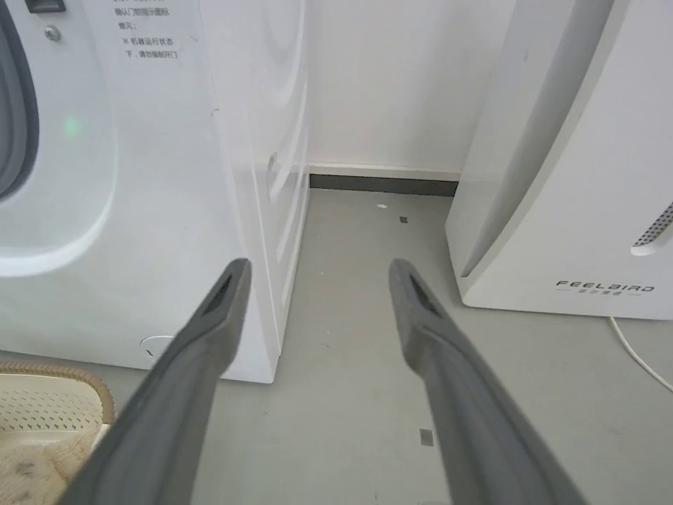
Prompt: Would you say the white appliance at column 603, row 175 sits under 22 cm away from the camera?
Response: no

